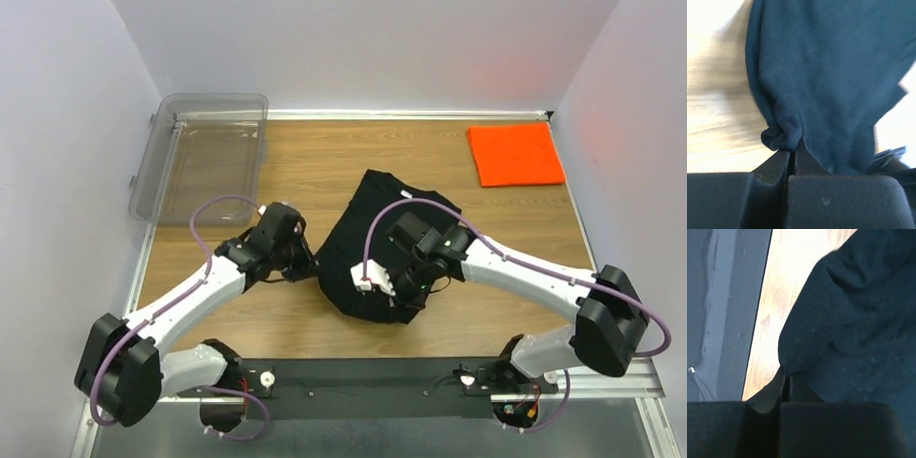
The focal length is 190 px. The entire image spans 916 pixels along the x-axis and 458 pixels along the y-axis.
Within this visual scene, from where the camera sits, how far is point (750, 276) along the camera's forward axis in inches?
8.40

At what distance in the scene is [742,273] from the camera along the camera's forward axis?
214mm

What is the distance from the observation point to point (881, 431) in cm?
3.1

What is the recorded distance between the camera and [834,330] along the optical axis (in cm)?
19.4

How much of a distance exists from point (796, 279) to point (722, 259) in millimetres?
89

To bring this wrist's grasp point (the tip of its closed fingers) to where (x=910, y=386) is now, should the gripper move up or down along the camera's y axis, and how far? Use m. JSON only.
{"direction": "down", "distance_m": 0.026}

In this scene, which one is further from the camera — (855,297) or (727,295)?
(727,295)

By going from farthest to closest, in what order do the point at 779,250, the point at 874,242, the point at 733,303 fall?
the point at 733,303
the point at 779,250
the point at 874,242

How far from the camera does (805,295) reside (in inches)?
7.54

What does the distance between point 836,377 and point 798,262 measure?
0.428ft

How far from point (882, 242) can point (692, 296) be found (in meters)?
0.220

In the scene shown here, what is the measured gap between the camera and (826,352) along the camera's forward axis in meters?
0.201

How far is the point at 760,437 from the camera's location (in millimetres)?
52

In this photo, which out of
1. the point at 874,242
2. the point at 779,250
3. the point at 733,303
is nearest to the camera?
the point at 874,242

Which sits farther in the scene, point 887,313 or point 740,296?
point 740,296

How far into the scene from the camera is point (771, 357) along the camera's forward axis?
234 mm

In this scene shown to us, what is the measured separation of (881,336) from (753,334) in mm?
144

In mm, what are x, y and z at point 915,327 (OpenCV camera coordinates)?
(114, -16, 189)

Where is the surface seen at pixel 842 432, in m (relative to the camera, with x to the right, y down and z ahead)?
(0.007, 0.014, 0.030)

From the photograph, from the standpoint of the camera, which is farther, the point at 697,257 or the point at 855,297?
the point at 697,257

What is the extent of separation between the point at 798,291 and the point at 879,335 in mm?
99

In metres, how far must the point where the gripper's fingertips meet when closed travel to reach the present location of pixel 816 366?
0.056

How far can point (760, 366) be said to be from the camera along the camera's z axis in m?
0.239

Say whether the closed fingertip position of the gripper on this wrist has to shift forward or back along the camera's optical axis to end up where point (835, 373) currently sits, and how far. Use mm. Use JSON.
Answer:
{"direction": "forward", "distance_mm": 54}

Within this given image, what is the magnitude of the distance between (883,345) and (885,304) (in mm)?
41

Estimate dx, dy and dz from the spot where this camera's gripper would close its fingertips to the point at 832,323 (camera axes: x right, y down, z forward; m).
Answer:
(0.040, -0.041, 0.042)

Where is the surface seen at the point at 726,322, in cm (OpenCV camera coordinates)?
(-9.4, -2.6, 23.1)
